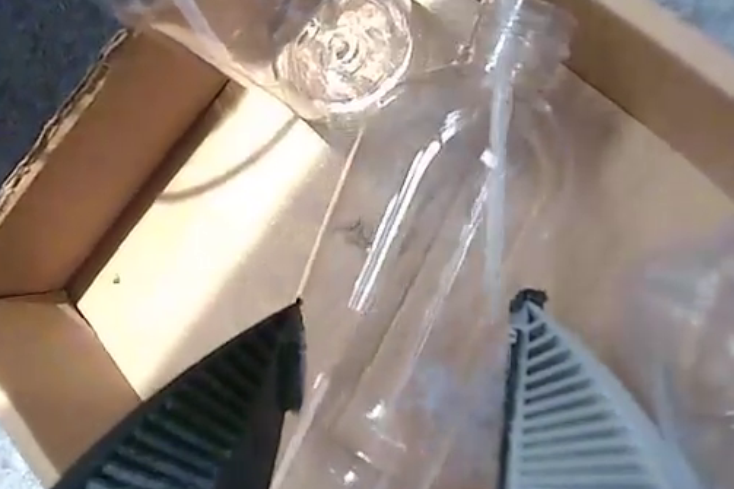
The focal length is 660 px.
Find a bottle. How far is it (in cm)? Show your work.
Location: (393, 294)
Endpoints: (319, 240), (483, 296)
Size in pixels = √((483 - 319)² + (296 - 240)²) = 173 px
Real size ≈ 4.4 cm
Depth = focal length × real size / size in pixels = 660 × 4.4 / 173 = 16.8 cm
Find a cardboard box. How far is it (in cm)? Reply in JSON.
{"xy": [152, 228], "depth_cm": 18.9}
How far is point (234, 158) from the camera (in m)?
0.181
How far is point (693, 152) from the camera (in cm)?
13.7
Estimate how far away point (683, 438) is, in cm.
13.8
